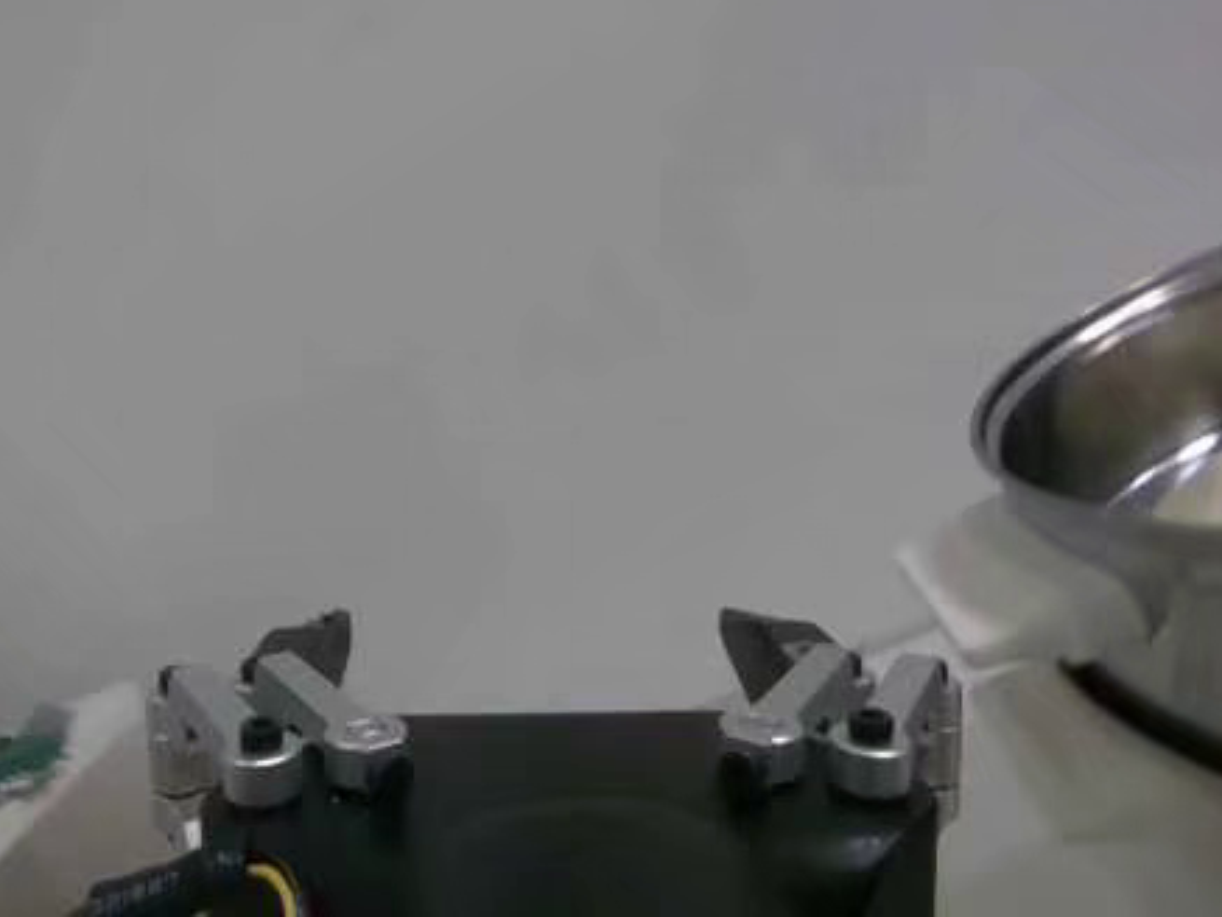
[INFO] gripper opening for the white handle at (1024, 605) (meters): 0.041
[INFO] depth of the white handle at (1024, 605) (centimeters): 25.3
